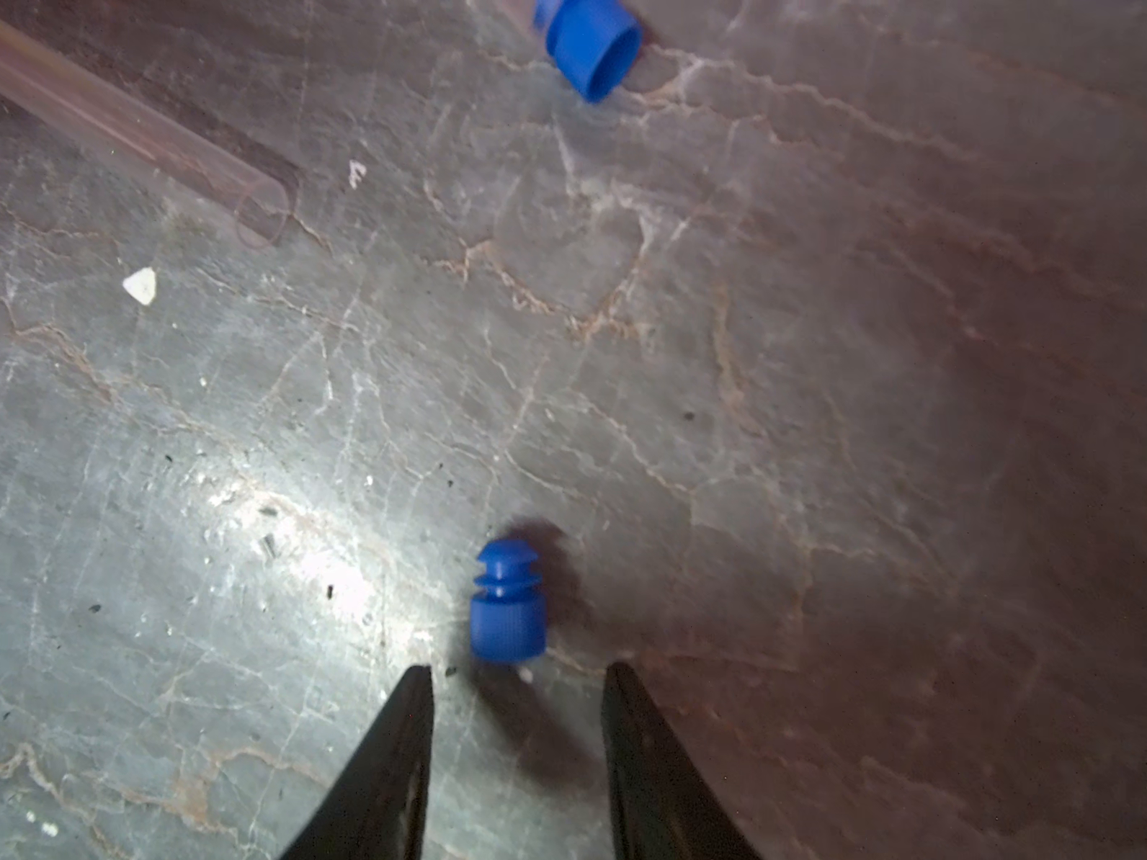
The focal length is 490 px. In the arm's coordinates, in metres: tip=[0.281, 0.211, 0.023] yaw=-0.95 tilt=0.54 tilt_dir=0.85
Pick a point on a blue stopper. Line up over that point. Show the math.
Blue stopper: at (507, 616)
Spot straight below the gripper: (524, 673)
Gap right in the picture ≈ -0.001 m
Gap up in the picture ≈ 0.016 m
Picture right, in the arm's axes = (cos(yaw), sin(yaw)) = (cos(-0.95), sin(-0.95)) = (0.582, -0.813)
Picture up, in the arm's axes = (-sin(yaw), cos(yaw)) = (0.813, 0.582)
Move = gap right * picture right + gap up * picture up = -0.001 * (0.582, -0.813) + 0.016 * (0.813, 0.582) = (0.012, 0.010) m
New position = tip + move = (0.281, 0.211) + (0.012, 0.010) = (0.293, 0.221) m
Length of the move = sqrt(0.012^2 + 0.010^2) = 0.016 m
Lined up before the move (within 0.02 m)? 0.016 < 0.02, so yes
